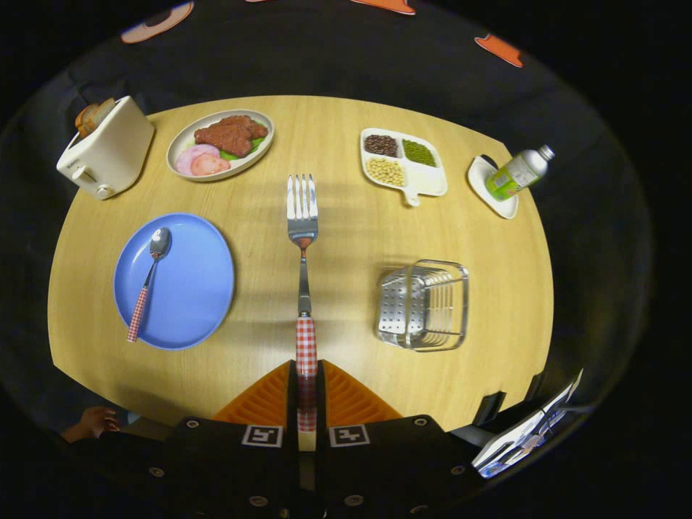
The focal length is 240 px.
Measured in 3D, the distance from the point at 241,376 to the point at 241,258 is 19 cm.
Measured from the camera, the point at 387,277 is 30 cm away.
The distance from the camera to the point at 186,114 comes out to 37 cm.
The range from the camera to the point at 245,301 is 29 cm.
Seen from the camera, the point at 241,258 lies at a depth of 30 cm.
